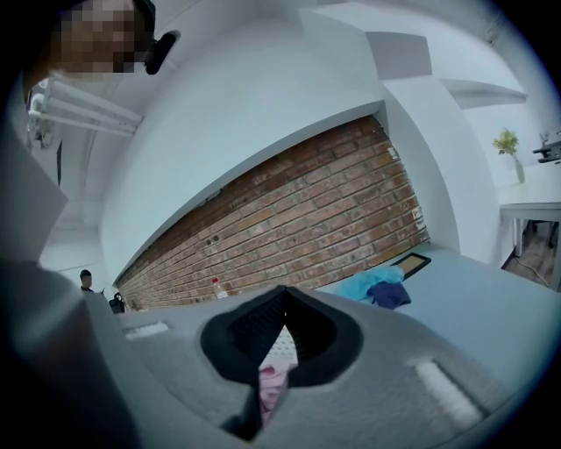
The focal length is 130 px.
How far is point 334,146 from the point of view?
0.55 metres

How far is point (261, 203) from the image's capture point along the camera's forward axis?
65.1 cm

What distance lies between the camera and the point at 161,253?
0.91 meters

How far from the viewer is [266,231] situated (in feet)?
2.14

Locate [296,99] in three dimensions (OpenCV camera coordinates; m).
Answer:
(0.062, -0.519, 0.446)

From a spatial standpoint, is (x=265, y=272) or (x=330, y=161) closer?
(x=330, y=161)

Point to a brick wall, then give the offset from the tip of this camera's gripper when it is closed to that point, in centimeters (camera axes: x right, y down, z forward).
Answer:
(288, 229), offset (3.8, -1.4, 51.7)

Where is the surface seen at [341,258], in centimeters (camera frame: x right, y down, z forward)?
(27.2, 17.2, 56.7)

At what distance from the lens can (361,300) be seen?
361 mm

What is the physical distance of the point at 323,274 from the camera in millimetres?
591

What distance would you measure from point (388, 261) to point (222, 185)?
89.3 cm

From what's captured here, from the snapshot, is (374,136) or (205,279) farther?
(205,279)

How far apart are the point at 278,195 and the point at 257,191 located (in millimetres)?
113

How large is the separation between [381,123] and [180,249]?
1466 millimetres

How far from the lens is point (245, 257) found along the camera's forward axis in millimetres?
690

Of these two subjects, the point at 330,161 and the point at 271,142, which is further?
the point at 330,161

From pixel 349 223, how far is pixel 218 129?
0.77 metres

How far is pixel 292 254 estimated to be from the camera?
62.5cm
